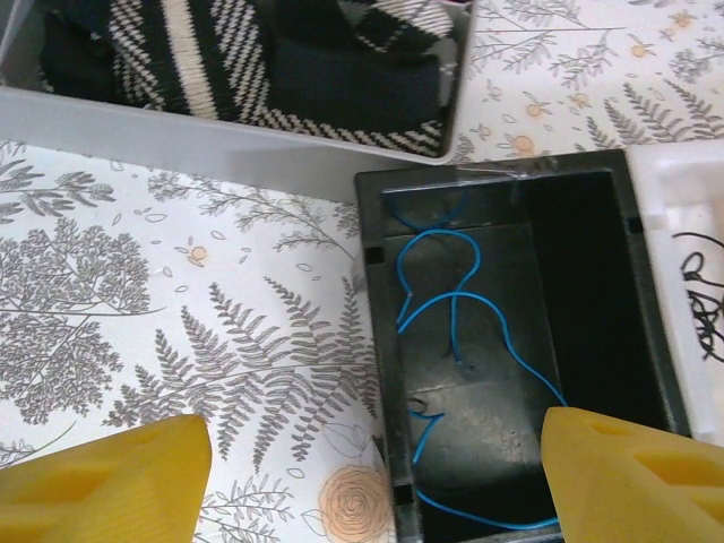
Would the point at (232,523) be more than 13 cm from the camera in this shot?

Yep.

The point at (487,173) — depth in cm? No need to be exact. Reply in plain English.

Depth: 18 cm.

Estimate the distance from the camera to the point at (140,338). [cm] No need to be exact. Reply in plain English.

I'd estimate 23 cm.

how far away is the point at (587,395) from the point at (260,301)
[cm] No need to be exact. Reply in plain English.

Estimated: 18 cm.

Find the depth of the point at (703,330). [cm] No need to be exact. Reply in plain English.

About 26 cm.

Does the point at (260,301) fall at a range of less than 38 cm from the camera?

Yep.

